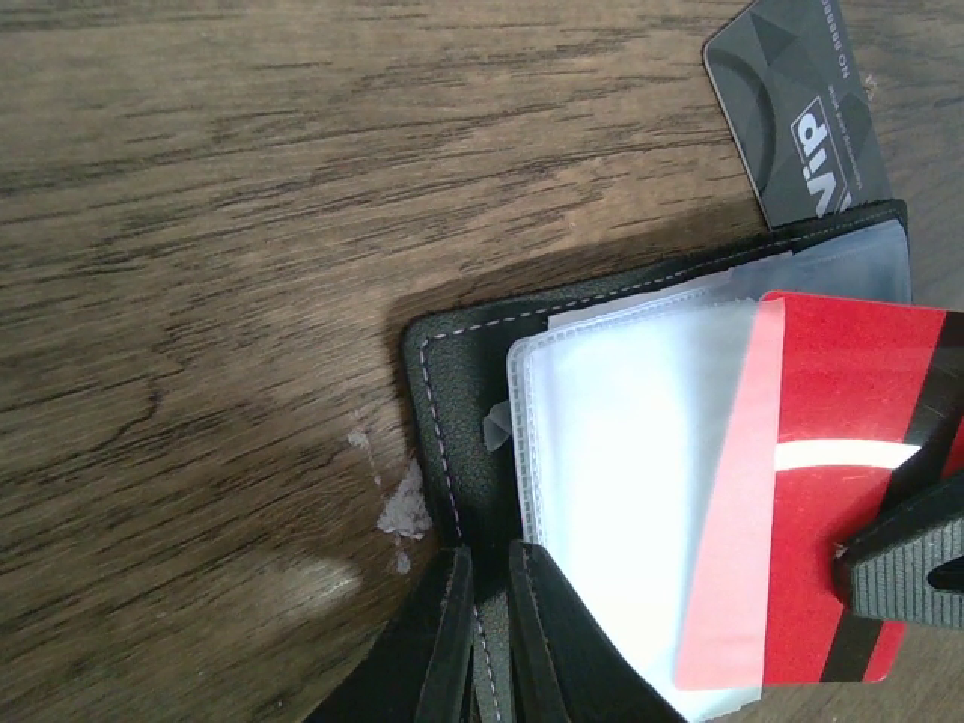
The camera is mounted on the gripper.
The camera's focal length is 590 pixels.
Query: Splitting the photo down the middle, which half would be wrong to throw away if the red VIP card at (x=871, y=369) is needed, left or right?
Result: right
Query: Reading the image from its top edge downward, does the dark grey card at (x=780, y=67) come after the red VIP card at (x=871, y=369)?
Result: no
Query: Suppose the red VIP card at (x=871, y=369) was the goal and the gripper had been traveling to the left as the camera sees it. Has it overshot or stopped short?
Result: overshot
